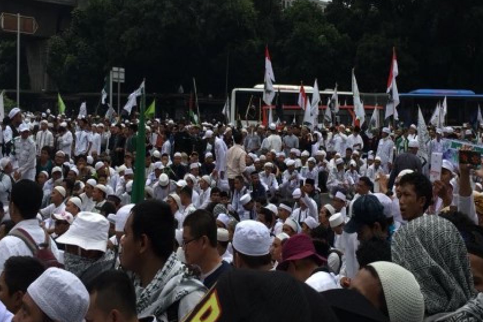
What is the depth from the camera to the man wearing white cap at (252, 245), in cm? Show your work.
Edges: (252, 219), (252, 269)
True size across the view ~ 26.9 cm
Size in pixels = 269 - 219 = 50 px
Focal length ~ 820 px
Distance = focal length * true size / size in pixels = 820 * 26.9 / 50 = 441.2 cm
